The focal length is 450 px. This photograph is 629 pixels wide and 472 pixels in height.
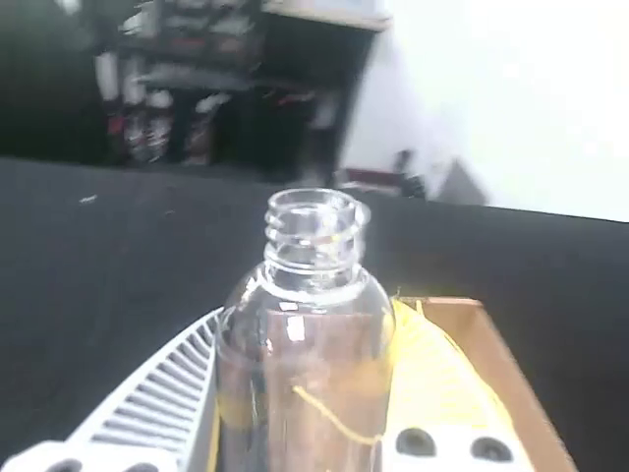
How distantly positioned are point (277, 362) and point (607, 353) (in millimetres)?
391

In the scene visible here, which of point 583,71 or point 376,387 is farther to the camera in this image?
point 583,71

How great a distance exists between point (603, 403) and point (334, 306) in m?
0.34

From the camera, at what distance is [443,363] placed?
0.314 feet

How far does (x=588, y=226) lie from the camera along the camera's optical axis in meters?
0.53

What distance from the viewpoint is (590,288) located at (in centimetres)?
43.8

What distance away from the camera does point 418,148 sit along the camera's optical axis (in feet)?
5.14

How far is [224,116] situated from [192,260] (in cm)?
147.3

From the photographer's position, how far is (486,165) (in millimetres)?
1200

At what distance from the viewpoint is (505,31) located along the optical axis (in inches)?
44.02

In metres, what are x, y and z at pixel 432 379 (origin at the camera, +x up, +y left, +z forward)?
(-0.030, -0.027, 0.092)

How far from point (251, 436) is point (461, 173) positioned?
4.340 feet

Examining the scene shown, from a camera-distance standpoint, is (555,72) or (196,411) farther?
(555,72)

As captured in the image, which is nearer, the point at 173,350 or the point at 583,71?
the point at 173,350

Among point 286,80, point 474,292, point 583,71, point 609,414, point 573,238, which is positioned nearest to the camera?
point 609,414

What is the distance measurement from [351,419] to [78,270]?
326 mm

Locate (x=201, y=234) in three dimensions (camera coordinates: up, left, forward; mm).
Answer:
(-4, 94, 418)

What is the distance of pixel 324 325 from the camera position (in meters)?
0.09

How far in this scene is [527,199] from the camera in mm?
1059

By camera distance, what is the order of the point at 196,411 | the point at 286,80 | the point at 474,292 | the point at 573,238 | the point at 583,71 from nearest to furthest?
the point at 196,411 < the point at 474,292 < the point at 573,238 < the point at 583,71 < the point at 286,80

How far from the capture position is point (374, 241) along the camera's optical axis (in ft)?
1.47

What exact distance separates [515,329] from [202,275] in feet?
0.87

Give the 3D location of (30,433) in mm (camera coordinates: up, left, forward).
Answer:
(-114, 153, 251)
